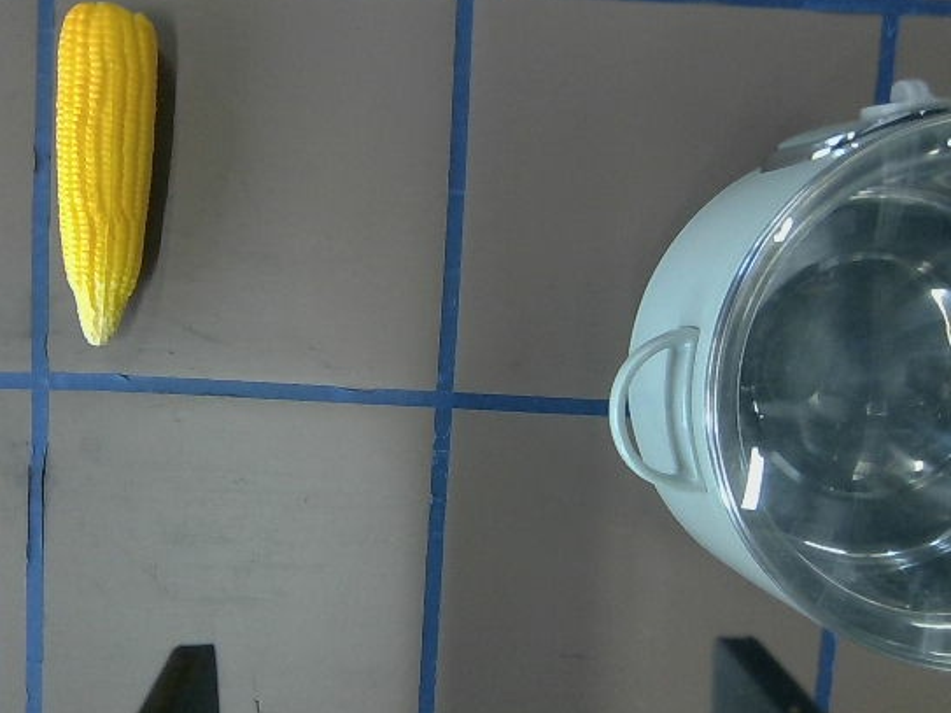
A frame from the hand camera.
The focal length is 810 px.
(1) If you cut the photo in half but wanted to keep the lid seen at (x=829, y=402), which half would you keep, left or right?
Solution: right
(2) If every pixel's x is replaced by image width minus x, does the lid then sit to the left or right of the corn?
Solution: left
